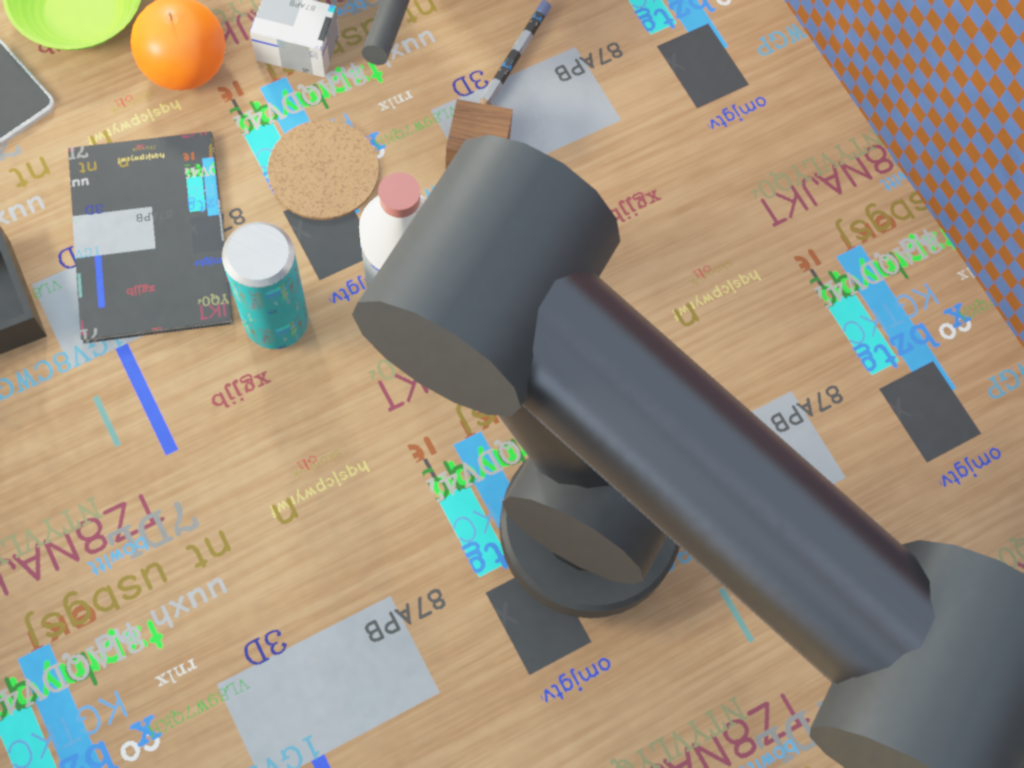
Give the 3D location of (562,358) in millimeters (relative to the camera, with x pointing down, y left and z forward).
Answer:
(-14, -27, 766)

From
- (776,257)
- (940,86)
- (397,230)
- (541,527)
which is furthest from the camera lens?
(776,257)

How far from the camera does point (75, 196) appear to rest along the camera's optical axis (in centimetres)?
120.8

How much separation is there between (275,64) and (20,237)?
0.266 m

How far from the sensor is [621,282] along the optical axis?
1216mm

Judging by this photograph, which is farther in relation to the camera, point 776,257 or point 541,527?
point 776,257

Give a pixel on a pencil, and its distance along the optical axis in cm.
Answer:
(515, 53), 127.6 cm

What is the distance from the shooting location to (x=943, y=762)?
2.372ft

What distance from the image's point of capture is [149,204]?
3.965 feet

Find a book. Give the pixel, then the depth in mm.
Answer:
(148,237), 1198 mm

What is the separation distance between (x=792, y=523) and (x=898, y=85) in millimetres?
584

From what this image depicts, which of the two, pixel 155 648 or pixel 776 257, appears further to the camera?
pixel 776 257

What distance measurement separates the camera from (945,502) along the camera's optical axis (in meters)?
1.163

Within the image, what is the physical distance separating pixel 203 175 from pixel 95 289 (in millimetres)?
134

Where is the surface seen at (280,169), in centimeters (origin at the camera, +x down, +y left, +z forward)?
(-18.4, 19.8, 123.2)

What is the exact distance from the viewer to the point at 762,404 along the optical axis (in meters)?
1.184

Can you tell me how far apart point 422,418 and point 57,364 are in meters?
0.299

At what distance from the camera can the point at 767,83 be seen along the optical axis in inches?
50.79

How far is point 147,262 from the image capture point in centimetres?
119.0
